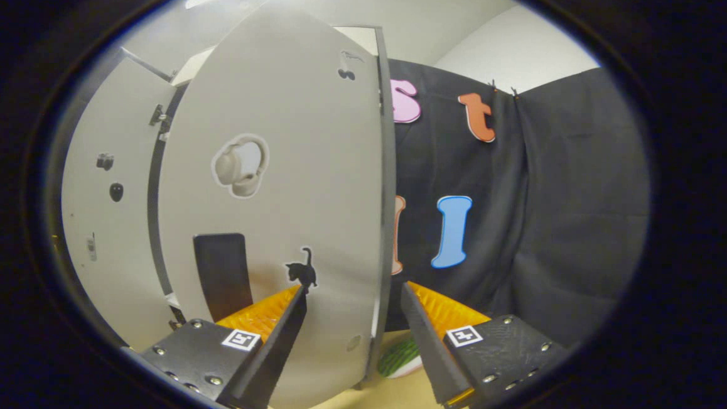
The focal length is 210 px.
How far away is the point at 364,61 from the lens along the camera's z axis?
258 millimetres

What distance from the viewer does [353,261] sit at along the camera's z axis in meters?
0.240

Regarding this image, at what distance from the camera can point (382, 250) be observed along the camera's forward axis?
0.949 feet

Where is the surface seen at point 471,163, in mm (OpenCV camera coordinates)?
(445, -188, 726)

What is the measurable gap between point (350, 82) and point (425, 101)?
2.041 feet

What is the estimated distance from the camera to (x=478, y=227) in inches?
28.91

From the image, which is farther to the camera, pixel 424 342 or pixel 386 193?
pixel 386 193

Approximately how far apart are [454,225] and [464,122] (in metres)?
0.501

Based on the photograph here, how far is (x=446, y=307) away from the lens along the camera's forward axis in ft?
0.330

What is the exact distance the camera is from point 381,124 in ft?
0.946

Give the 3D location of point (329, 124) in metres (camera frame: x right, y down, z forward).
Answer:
(-0.037, -0.100, 0.203)

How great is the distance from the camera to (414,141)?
69.1cm

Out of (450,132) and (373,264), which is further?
(450,132)

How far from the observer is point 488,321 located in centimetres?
7.0

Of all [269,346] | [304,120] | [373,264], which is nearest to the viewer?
[269,346]

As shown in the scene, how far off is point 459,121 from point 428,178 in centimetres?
34.2

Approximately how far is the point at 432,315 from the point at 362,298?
0.605ft
